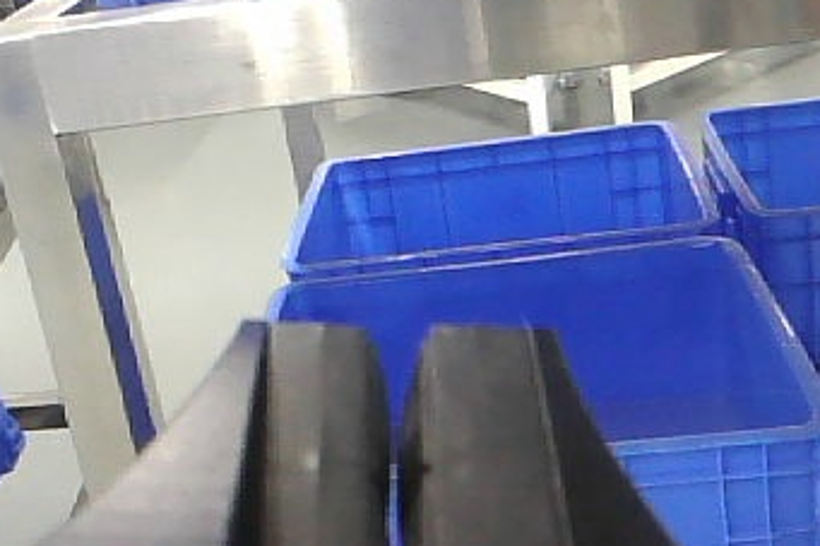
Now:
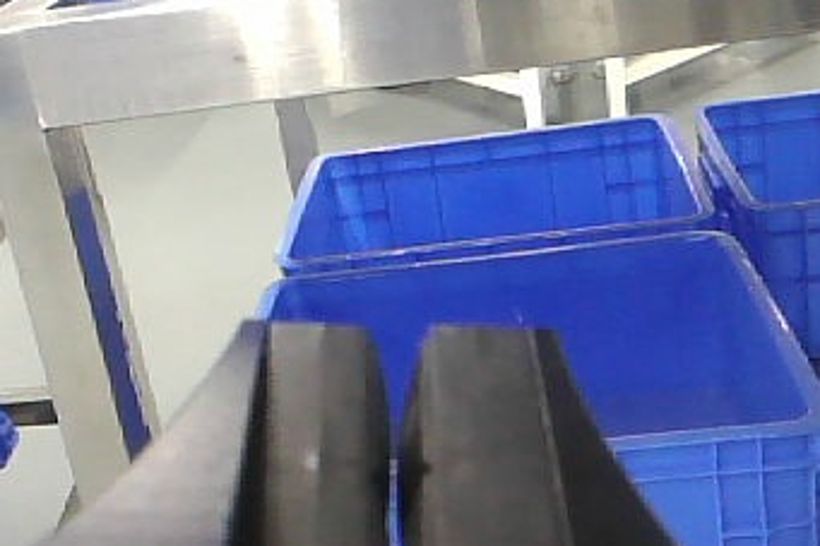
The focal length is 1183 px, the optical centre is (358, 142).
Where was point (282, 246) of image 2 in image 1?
[289, 251]
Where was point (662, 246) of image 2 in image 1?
[668, 252]
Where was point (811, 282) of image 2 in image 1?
[816, 288]
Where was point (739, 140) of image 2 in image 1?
[744, 146]
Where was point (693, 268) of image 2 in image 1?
[698, 273]
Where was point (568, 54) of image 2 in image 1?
[574, 61]
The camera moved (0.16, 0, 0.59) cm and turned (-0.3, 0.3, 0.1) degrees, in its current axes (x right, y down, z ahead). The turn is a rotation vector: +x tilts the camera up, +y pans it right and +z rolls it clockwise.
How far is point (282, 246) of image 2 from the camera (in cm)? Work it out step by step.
Match in image 1: (289, 251)
Lens distortion: small
Without the rotation = (289, 251) rotated by (0.3, -0.3, -0.1) degrees = (283, 245)
Parallax in x = 283 - 282 = 1 px, too small to triangulate
Depth by eye ~ 116.0 cm
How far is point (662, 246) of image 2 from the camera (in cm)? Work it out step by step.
Match in image 1: (668, 252)
Lens distortion: small
Without the rotation = (668, 252) rotated by (0.3, -0.3, -0.1) degrees = (661, 245)
Parallax in x = 661 - 662 = -1 px, too small to triangulate
Depth by eye ~ 108.3 cm
